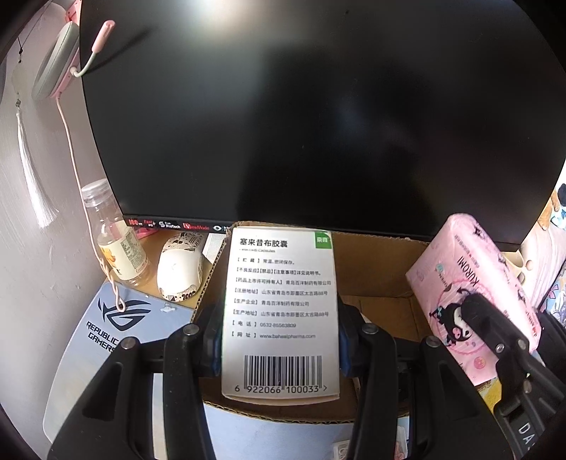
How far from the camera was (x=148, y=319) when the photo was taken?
21.9 cm

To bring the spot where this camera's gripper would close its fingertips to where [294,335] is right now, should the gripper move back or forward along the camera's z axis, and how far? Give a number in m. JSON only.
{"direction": "back", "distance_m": 0.053}

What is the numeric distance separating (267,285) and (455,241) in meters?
0.11

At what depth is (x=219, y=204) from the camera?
0.19m

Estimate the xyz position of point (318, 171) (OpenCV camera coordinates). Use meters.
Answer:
(0.031, -0.048, 0.165)

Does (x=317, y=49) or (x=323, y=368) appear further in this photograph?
(x=317, y=49)

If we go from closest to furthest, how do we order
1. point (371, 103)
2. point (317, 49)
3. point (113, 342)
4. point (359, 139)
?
point (317, 49) → point (371, 103) → point (359, 139) → point (113, 342)

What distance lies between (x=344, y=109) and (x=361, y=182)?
0.208ft

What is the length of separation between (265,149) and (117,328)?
0.27m

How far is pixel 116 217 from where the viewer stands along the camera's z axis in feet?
0.69

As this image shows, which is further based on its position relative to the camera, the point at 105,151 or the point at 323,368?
the point at 105,151

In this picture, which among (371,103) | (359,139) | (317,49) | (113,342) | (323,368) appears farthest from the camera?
(113,342)

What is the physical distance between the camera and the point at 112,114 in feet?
0.42

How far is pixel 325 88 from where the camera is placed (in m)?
0.12

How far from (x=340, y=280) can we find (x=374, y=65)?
0.21 metres

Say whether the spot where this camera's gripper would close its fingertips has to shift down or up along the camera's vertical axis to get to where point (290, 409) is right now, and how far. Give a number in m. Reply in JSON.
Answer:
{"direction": "down", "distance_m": 0.121}

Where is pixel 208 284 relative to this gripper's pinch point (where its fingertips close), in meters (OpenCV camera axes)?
(-0.051, 0.004, 0.020)

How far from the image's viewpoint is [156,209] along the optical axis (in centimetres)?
20.2

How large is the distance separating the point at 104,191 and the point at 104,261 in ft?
0.36

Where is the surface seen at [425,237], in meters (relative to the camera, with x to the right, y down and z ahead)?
(0.160, 0.006, 0.203)

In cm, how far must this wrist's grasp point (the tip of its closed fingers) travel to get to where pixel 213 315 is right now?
5.5

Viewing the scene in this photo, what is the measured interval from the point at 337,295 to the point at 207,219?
0.508 ft

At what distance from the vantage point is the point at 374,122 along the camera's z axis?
13.2 cm

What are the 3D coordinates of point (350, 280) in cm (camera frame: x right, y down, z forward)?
(8.0, 5.4, 23.5)

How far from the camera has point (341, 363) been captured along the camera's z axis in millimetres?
73

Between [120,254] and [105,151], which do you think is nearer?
[105,151]

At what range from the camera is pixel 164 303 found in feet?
0.79
